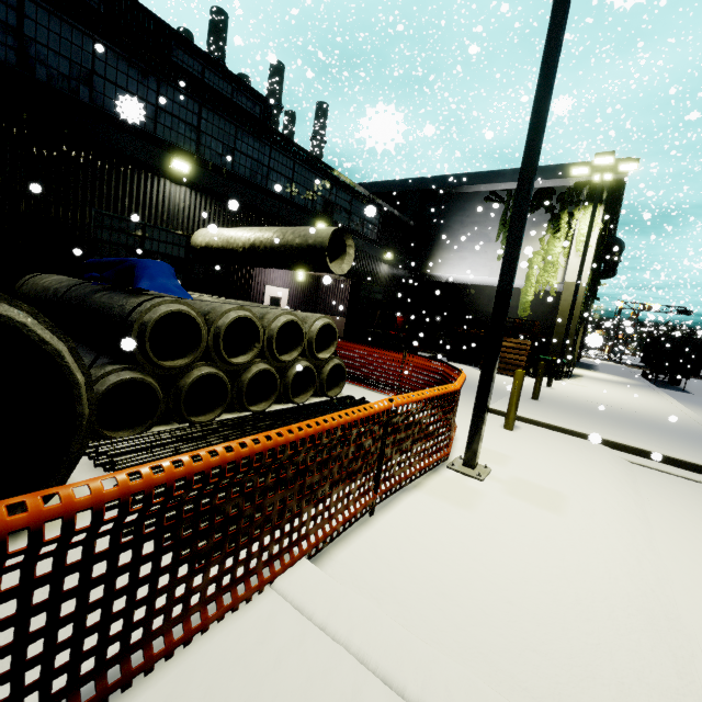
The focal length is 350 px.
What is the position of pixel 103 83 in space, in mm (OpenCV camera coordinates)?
(-5869, -6337, 8328)

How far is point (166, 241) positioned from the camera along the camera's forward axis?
33.3 ft

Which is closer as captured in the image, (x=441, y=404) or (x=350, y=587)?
(x=350, y=587)

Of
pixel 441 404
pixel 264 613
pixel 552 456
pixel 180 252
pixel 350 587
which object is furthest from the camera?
pixel 180 252

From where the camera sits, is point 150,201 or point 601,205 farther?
point 601,205

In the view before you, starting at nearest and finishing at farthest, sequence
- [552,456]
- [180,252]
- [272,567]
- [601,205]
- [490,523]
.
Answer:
[272,567] < [490,523] < [552,456] < [180,252] < [601,205]

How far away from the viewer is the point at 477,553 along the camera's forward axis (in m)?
3.30

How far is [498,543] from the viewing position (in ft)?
11.5

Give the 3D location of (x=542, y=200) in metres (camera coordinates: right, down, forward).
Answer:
(10.34, -8.14, 18.95)

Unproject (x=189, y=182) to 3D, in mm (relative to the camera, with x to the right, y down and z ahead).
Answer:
(-4717, -4909, 10234)

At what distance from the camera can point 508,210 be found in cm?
1997

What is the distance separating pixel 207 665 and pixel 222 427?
3.40m

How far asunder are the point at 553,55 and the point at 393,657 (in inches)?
253

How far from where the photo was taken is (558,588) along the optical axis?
2.98 metres

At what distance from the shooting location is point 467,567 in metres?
3.06

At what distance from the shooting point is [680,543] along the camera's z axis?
4250mm

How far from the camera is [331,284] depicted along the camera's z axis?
18234mm

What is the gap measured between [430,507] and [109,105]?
1119cm

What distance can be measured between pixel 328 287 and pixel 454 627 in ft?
55.3

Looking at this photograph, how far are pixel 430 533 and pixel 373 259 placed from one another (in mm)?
16748

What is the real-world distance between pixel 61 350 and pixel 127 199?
27.3 feet

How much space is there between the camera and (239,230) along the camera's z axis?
31.3ft

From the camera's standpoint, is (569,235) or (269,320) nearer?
(269,320)
